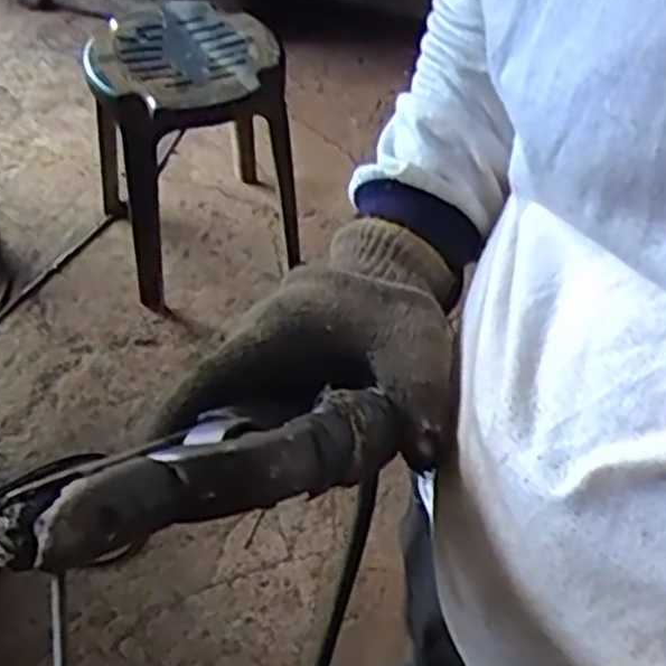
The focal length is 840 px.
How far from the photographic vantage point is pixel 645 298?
0.263 meters

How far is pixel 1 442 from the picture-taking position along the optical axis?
1376 mm

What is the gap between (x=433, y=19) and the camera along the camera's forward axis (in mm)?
446

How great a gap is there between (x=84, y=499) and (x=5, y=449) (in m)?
1.212

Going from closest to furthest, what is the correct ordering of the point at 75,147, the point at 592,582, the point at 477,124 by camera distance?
the point at 592,582, the point at 477,124, the point at 75,147

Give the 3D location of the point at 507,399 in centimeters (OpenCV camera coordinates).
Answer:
(6.2, 2.3, 29.3)

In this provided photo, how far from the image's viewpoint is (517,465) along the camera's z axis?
281 millimetres

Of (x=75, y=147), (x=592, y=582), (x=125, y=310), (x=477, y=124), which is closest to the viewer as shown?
(x=592, y=582)

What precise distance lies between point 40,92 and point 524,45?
205.6 centimetres

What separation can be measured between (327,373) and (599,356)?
12.7 cm

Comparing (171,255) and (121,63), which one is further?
(171,255)

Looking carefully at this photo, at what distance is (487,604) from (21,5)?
8.251 feet

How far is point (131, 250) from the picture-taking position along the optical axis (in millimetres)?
1642

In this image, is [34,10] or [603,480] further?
[34,10]

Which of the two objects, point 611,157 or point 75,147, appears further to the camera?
point 75,147

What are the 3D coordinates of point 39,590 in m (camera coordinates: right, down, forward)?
(-0.425, 0.373, 1.219)

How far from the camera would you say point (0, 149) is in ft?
6.211

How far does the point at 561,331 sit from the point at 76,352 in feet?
4.364

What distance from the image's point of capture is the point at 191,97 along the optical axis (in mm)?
1347

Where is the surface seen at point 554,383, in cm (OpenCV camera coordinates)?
(7.6, 1.7, 28.5)

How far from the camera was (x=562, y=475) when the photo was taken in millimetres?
268

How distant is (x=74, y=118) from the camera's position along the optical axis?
1980 millimetres

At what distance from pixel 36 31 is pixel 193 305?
3.899 feet
